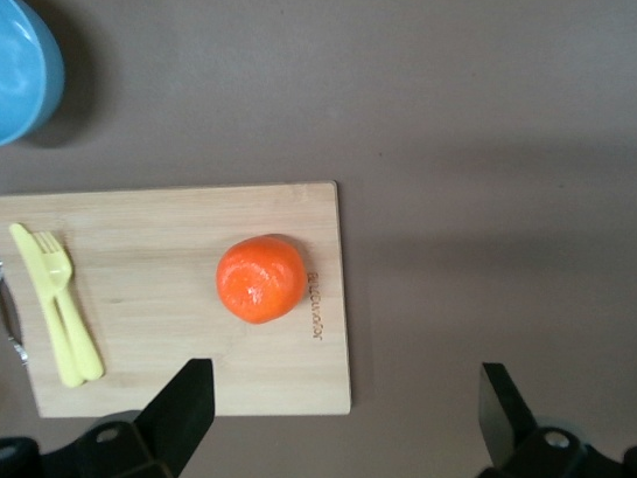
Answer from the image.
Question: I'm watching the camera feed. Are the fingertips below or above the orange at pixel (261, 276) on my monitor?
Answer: below

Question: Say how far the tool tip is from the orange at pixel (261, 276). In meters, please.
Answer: 0.215

